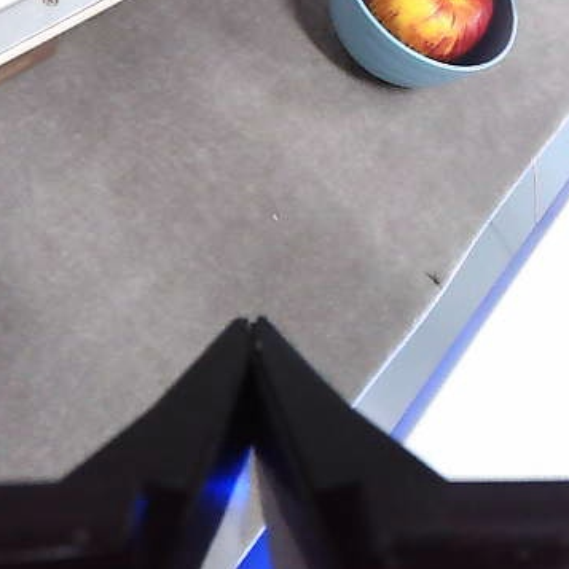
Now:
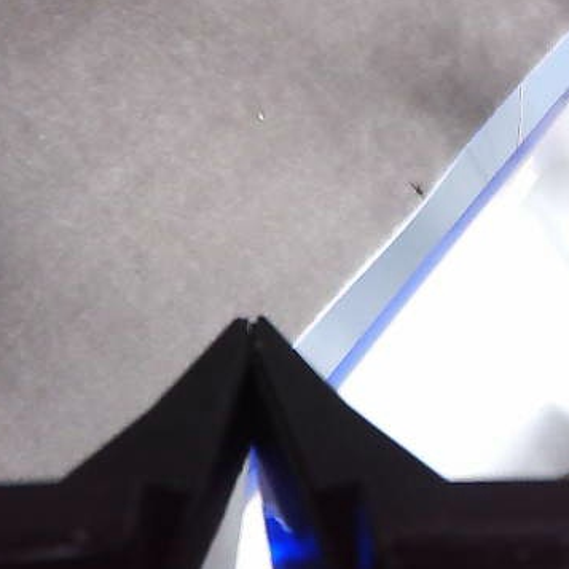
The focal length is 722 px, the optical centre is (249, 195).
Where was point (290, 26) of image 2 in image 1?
[299, 127]
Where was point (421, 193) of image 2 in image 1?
[438, 283]
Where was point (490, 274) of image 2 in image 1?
[515, 361]
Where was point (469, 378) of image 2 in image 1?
[503, 472]
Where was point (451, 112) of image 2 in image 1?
[462, 199]
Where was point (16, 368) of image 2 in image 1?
hidden
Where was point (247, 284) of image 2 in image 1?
hidden
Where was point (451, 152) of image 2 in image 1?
[465, 239]
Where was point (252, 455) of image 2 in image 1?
on the gripper
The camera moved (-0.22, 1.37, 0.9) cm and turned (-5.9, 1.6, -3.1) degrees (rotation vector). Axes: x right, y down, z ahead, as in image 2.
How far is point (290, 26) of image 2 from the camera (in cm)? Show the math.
In image 1: (299, 127)
Lens distortion: small
With the camera's turn undone = (299, 127) rotated by (5.9, -1.6, 3.1) degrees = (285, 54)
Disparity in y = 54 − 26 = 28 px
Pixels from centre = 54 − 195 = -141 px
Depth = (focal length × move down − pixels from centre × move ahead) ÷ disparity = (722 × 1.37 − (-141) × 0.9) ÷ 28 = (989.14 − (-126.9)) ÷ 28 = 1116.04 ÷ 28 = 39.9 cm
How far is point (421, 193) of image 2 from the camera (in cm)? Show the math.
In image 1: (438, 283)
Lens distortion: small
With the camera's turn undone = (438, 283) rotated by (5.9, -1.6, 3.1) degrees = (412, 217)
Disparity in y = 217 − 193 = 24 px
Pixels from centre = 217 − 195 = 22 px
Depth = (focal length × move down − pixels from centre × move ahead) ÷ disparity = (722 × 1.37 − 22 × 0.9) ÷ 24 = (989.14 − 19.8) ÷ 24 = 969.34 ÷ 24 = 40.4 cm
